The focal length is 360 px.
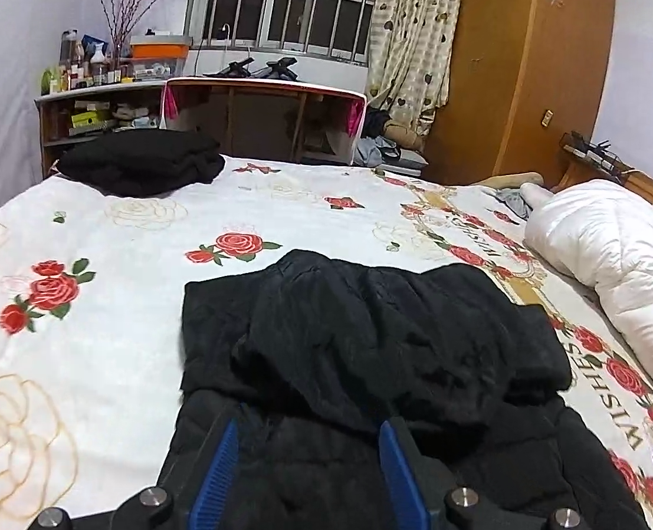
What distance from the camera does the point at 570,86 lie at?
4.285 feet

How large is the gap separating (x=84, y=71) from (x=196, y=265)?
1.764 metres

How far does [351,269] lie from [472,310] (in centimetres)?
14.9

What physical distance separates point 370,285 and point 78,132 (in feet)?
5.952

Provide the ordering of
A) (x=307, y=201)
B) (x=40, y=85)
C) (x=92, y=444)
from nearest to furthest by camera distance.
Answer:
1. (x=92, y=444)
2. (x=307, y=201)
3. (x=40, y=85)

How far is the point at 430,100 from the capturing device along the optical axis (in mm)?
1951

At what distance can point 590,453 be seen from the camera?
0.301m

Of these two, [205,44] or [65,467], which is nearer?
[65,467]

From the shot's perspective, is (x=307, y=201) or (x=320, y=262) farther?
(x=307, y=201)

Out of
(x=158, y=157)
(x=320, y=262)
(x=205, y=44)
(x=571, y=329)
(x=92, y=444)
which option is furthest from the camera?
(x=205, y=44)

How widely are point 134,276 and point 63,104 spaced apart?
1.649 metres

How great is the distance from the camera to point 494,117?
1.483 m

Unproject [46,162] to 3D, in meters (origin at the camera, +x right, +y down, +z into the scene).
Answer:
(-1.425, -0.623, 1.437)

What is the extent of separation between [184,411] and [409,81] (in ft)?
6.986

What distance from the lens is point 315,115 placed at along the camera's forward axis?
1.734 m

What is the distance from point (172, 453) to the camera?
0.803 feet

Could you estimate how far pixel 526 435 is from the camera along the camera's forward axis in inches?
12.62

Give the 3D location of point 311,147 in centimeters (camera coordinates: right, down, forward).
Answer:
(-7.0, -61.3, 182.0)

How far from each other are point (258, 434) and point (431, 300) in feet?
0.735

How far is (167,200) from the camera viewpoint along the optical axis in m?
0.782

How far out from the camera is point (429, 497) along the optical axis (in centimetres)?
6.8

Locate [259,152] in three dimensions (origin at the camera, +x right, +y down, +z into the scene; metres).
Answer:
(-0.340, -0.605, 1.841)

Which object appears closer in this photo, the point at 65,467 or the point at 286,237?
the point at 65,467
